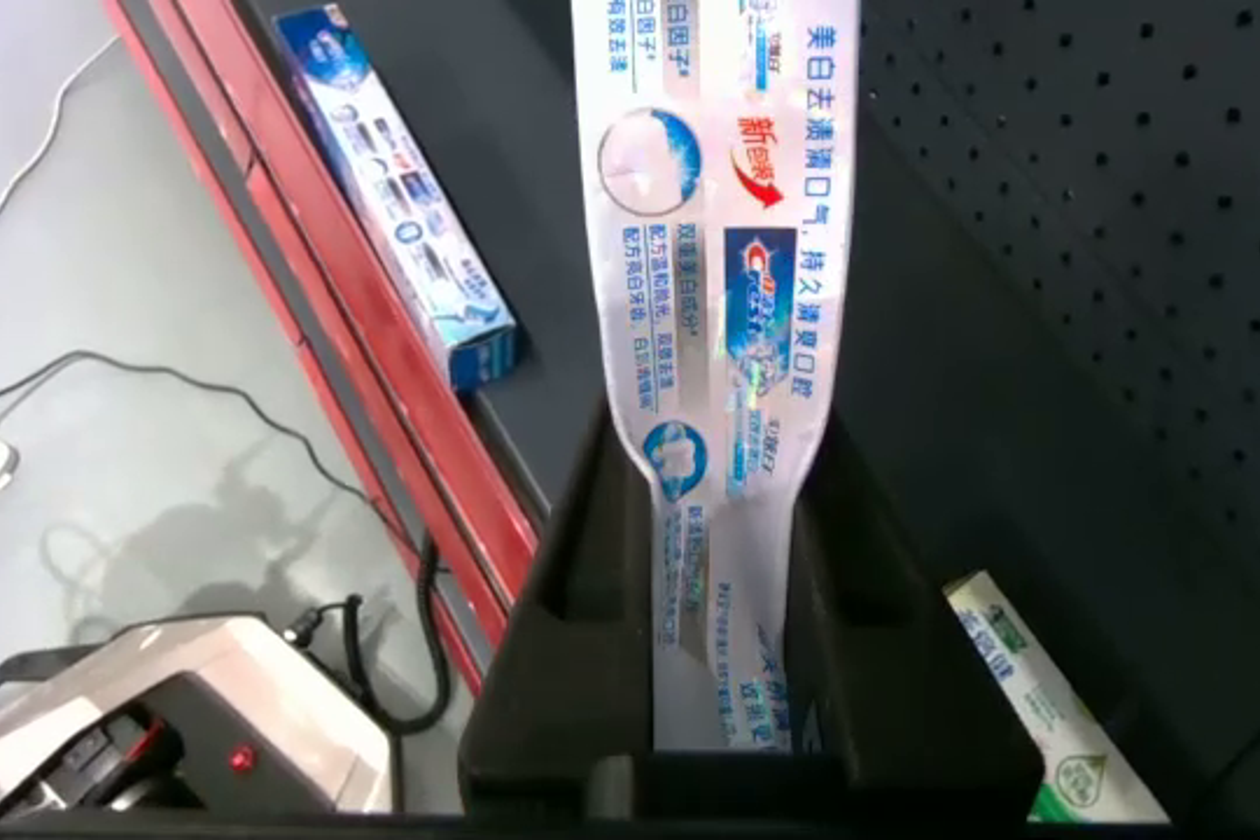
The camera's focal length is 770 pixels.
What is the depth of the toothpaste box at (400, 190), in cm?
33.9
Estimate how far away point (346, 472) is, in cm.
123.7
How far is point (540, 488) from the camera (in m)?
0.327
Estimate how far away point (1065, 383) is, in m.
0.404
